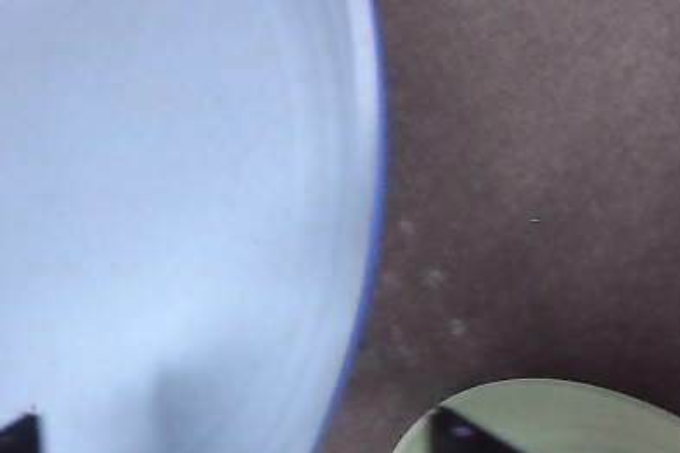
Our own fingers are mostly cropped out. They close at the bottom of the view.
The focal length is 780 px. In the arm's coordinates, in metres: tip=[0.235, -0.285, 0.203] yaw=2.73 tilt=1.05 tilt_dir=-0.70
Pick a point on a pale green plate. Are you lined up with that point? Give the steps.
Pale green plate: pixel (623, 448)
Where the gripper would land if lowered straight down: (244, 434)
Offset right in the image: about -0.045 m (measured parallel to the ground, though from here the point appears right of the landing spot)
Offset up in the image: about -0.046 m
Image right, in the arm's axes = (cos(yaw), sin(yaw)) = (cos(2.73), sin(2.73)) = (-0.916, 0.400)
Image up, in the arm's axes = (-sin(yaw), cos(yaw)) = (-0.400, -0.916)
Move = offset right * image right + offset up * image up = -0.045 * (-0.916, 0.400) + (-0.046) * (-0.400, -0.916) = (0.060, 0.024) m
Target = tip + move = (0.235, -0.285) + (0.060, 0.024) = (0.295, -0.261) m
Length of the move = sqrt(0.060^2 + 0.024^2) = 0.065 m
Lined up (within 0.02 m)? 0.065 >= 0.02, so no
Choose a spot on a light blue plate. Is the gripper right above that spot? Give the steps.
Light blue plate: pixel (85, 168)
Where the gripper would land if lowered straight down: (244, 434)
Offset right in the image: about -0.056 m
Offset up in the image: about 0.046 m
Image right, in the arm's axes = (cos(yaw), sin(yaw)) = (cos(2.73), sin(2.73)) = (-0.916, 0.400)
Image up, in the arm's axes = (-sin(yaw), cos(yaw)) = (-0.400, -0.916)
Move = offset right * image right + offset up * image up = -0.056 * (-0.916, 0.400) + 0.046 * (-0.400, -0.916) = (0.033, -0.065) m
Target = tip + move = (0.235, -0.285) + (0.033, -0.065) = (0.268, -0.350) m
Length of the move = sqrt(0.033^2 + (-0.065)^2) = 0.073 m
Lined up (within 0.02 m)? 0.073 >= 0.02, so no
